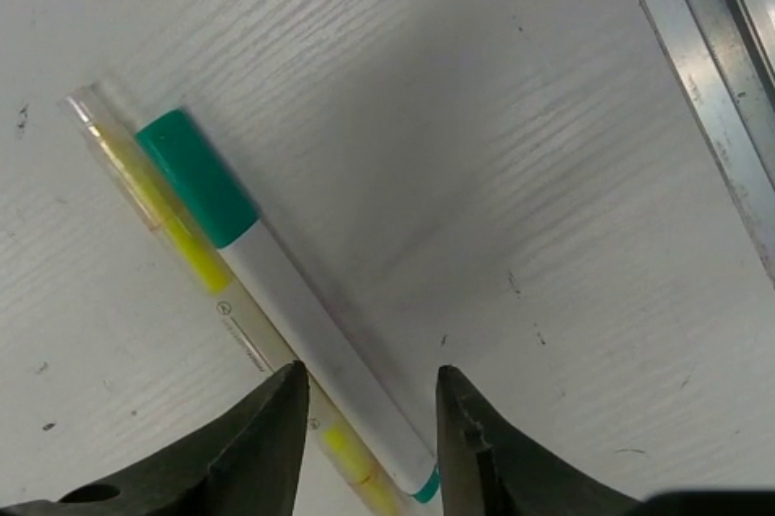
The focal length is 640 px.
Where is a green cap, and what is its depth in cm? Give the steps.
Location: (199, 176)
Edges: (157, 119), (241, 233)
Size in pixels = √((241 - 157)² + (233 - 119)²) = 142 px
Actual size ≈ 3.0 cm
Depth = focal length · actual size / size in pixels = 640 · 3.0 / 142 = 13.5 cm
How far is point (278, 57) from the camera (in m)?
0.135
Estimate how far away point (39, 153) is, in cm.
14.8
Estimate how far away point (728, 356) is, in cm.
16.8
